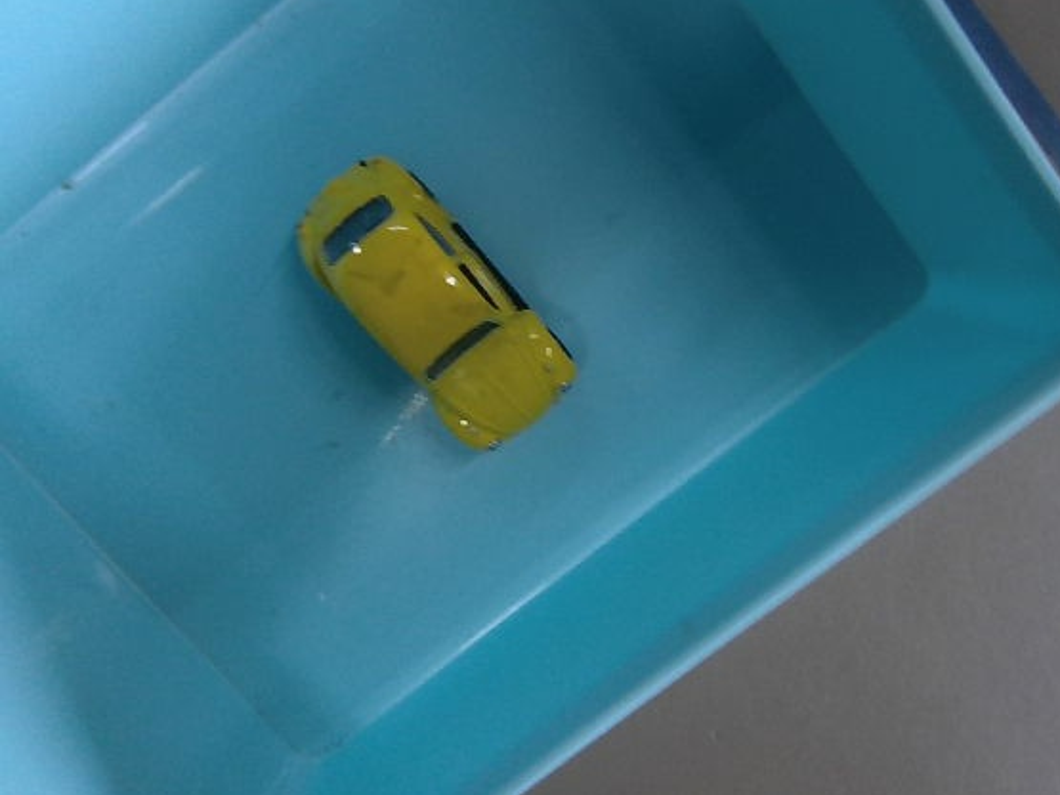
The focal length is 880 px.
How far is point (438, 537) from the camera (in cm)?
33.1
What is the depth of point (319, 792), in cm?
32.4
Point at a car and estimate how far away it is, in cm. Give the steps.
Location: (379, 243)
Edges: (328, 183), (536, 420)
Apparent span = √((536 - 328)² + (420 - 183)²) = 315 px
Physical span ≈ 10.5 cm
Distance from the camera = focal length · physical span / apparent span = 880 · 10.5 / 315 = 29.3 cm
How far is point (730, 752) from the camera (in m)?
0.355
